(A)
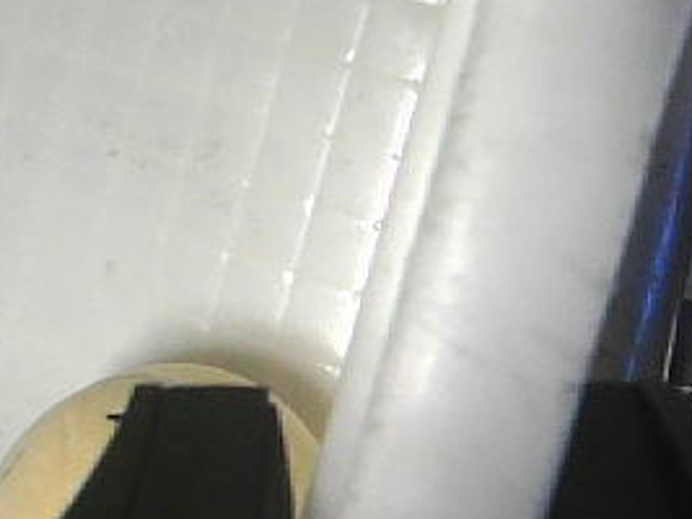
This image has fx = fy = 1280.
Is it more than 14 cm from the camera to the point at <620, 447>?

no

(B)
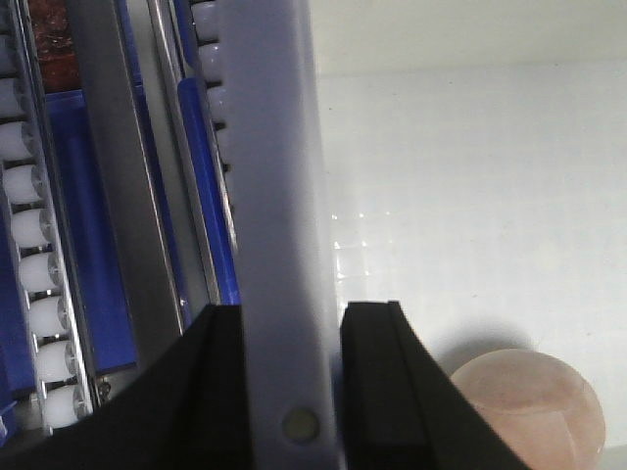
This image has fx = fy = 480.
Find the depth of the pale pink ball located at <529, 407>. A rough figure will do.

21 cm

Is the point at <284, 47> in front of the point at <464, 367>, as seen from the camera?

yes

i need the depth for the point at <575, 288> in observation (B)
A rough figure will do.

30 cm

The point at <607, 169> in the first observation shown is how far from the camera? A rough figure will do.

8 cm

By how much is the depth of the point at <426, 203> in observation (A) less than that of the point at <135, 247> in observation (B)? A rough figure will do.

27 cm

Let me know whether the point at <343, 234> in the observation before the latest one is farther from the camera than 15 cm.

yes

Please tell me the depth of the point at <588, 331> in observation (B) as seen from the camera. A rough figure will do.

30 cm

